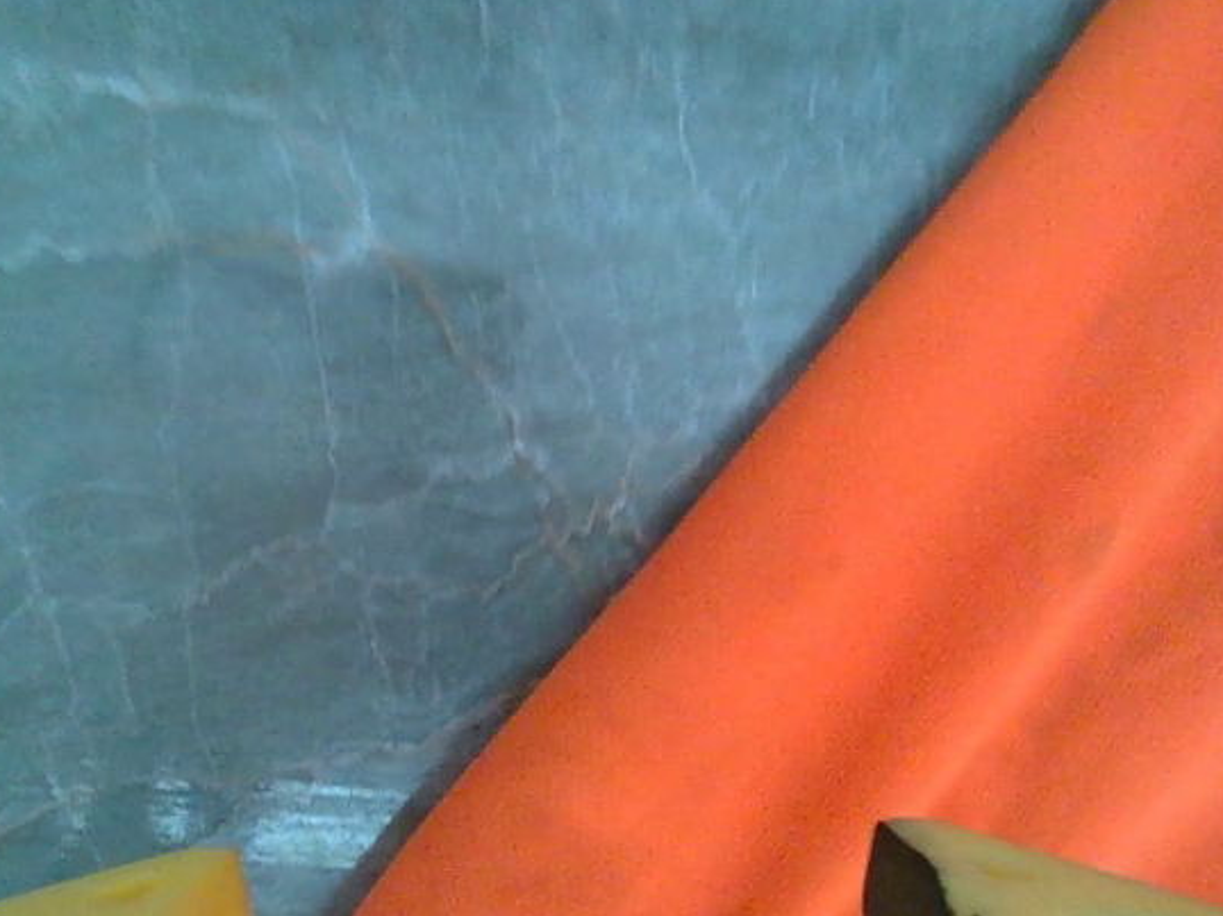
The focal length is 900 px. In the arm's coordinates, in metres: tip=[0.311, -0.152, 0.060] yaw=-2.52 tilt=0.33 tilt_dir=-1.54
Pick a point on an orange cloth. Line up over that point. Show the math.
Orange cloth: pixel (974, 589)
Spot straight below the gripper: (498, 705)
Offset right in the image ~ 0.075 m
Offset up in the image ~ 0.017 m
Image right, in the arm's axes = (cos(yaw), sin(yaw)) = (cos(-2.52), sin(-2.52)) = (-0.813, -0.582)
Image up, in the arm's axes = (-sin(yaw), cos(yaw)) = (0.582, -0.813)
Move = offset right * image right + offset up * image up = 0.075 * (-0.813, -0.582) + 0.017 * (0.582, -0.813) = (-0.051, -0.057) m
Target = tip + move = (0.311, -0.152) + (-0.051, -0.057) = (0.260, -0.209) m
Length of the move = sqrt((-0.051)**2 + (-0.057)**2) = 0.076 m
Lined up to begin with (within 0.02 m)? 0.076 >= 0.02, so no
